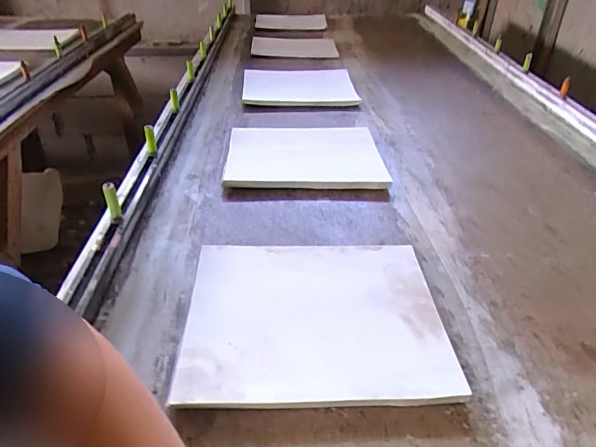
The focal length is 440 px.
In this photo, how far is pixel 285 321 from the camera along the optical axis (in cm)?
46.2

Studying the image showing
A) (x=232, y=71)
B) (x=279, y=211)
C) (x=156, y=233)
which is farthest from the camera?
(x=232, y=71)

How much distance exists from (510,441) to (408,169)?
1.606 ft

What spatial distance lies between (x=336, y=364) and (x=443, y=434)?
109 mm

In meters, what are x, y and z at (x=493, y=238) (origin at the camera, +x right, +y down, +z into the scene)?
(0.272, 0.021, 0.611)

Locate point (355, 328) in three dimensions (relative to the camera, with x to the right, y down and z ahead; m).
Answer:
(0.060, 0.109, 0.456)

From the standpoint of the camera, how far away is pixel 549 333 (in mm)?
483

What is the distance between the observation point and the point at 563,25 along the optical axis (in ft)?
5.787

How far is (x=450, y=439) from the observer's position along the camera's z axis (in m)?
0.376

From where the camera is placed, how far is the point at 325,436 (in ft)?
1.236

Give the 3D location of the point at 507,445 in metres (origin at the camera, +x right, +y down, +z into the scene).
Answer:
(0.178, 0.189, 0.373)

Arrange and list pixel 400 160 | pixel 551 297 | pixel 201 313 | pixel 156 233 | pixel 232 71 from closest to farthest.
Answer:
1. pixel 201 313
2. pixel 551 297
3. pixel 156 233
4. pixel 400 160
5. pixel 232 71

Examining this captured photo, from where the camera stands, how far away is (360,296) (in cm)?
49.0

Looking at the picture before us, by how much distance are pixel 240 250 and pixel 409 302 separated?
0.217m

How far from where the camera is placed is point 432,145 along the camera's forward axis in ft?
2.773

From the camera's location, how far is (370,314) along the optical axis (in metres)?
0.473

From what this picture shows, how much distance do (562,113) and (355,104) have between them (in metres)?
0.465

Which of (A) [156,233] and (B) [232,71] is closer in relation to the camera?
(A) [156,233]

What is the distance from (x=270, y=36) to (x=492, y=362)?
1.399 metres

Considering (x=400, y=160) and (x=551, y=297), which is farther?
(x=400, y=160)

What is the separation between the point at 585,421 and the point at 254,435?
11.70 inches

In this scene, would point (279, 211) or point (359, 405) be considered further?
point (279, 211)

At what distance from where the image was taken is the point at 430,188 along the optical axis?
0.718m
